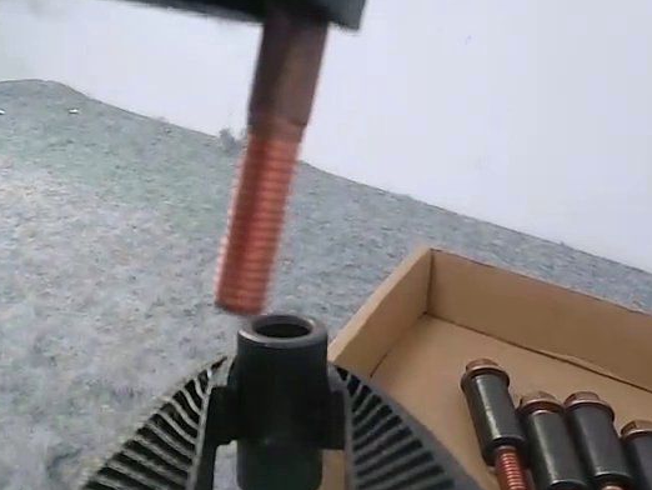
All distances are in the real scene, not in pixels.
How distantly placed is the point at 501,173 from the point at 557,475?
10.91 inches

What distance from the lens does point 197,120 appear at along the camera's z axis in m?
0.57

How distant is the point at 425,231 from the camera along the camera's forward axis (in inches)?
16.51

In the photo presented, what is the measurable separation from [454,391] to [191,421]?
0.18m

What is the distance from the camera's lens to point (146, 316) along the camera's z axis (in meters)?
0.28

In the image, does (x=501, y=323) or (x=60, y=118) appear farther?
(x=60, y=118)

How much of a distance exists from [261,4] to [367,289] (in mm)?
260

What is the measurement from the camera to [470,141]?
17.24 inches

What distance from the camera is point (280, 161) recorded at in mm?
83

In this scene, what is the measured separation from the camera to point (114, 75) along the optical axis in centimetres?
61.4

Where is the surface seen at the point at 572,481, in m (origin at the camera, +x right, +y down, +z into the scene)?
(0.086, 0.082, 0.196)

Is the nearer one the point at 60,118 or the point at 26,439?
the point at 26,439

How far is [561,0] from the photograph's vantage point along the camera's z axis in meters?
0.38

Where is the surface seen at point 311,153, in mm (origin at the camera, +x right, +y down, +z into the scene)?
(-13, -84, 517)

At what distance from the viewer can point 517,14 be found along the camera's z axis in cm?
39.1

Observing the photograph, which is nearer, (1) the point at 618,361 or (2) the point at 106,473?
(2) the point at 106,473

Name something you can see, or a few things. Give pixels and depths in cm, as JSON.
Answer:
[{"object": "black sleeve", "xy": [279, 406], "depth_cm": 11.4}, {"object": "box", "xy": [558, 311], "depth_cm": 27.7}]

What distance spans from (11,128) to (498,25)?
0.43 meters
